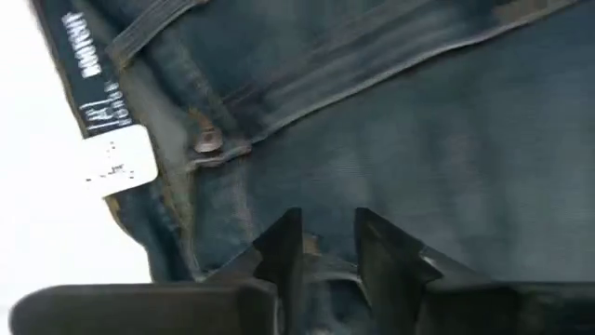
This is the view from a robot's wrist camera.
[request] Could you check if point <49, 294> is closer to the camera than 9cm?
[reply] Yes.
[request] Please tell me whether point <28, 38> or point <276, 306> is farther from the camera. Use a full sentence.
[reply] Of point <28, 38> and point <276, 306>, the one with the larger depth is point <28, 38>.
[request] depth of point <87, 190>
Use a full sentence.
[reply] The camera is separated from point <87, 190> by 17.2cm.
